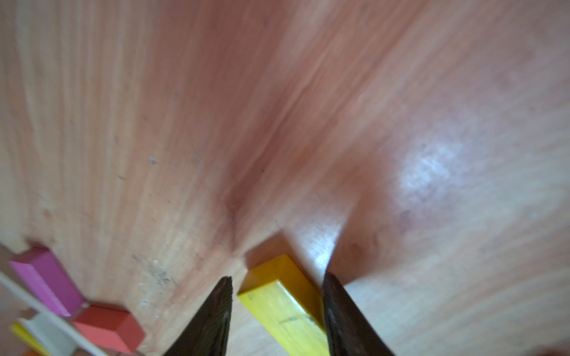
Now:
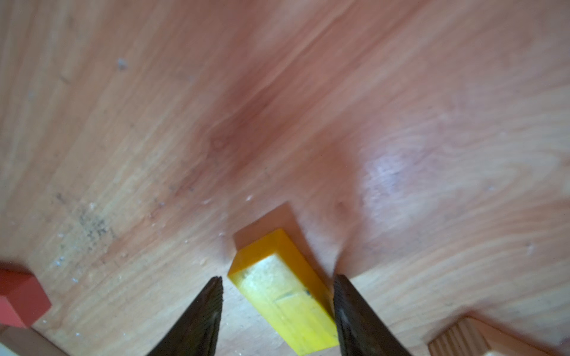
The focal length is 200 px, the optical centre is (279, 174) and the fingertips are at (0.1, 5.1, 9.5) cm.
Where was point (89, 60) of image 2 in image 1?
[132, 161]
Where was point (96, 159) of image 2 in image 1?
[151, 228]
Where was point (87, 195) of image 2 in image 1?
[151, 255]
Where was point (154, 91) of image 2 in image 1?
[178, 175]
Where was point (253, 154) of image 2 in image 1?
[262, 211]
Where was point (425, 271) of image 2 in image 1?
[473, 307]
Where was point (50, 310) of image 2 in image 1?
[145, 339]
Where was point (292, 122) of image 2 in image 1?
[289, 181]
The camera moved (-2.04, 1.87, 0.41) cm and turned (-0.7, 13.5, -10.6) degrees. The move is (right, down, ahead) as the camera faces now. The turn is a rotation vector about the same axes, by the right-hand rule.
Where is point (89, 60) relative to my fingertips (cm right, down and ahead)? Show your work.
Match in image 1: (132, 161)
Lens distortion: small, but non-square pixels can throw off triangulation
Depth ≈ 7.8 cm
Right of the camera ≈ -7.4 cm
Down from the camera ≈ -4.2 cm
From the fingertips = (right, down, depth) - fingertips = (-7.4, -4.2, 7.8) - (0.1, 5.1, 9.5) = (-7.5, -9.3, -1.7) cm
Would closing now pinch that exact spot? no
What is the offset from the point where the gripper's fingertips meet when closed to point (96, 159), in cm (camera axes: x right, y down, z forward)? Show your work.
Match in image 1: (151, 228)
Lens distortion: small, but non-square pixels can throw off triangulation
Depth ≈ 9.4 cm
Right of the camera = (x - centre x) × depth / focal length = (96 - 279) × 9.4 / 200 = -8.6 cm
Down from the camera = (y - centre y) × depth / focal length = (159 - 174) × 9.4 / 200 = -0.7 cm
From the fingertips = (right, down, depth) - fingertips = (-8.6, -0.7, 9.4) - (0.1, 5.1, 9.5) = (-8.7, -5.8, -0.1) cm
Would closing now pinch that exact spot? no
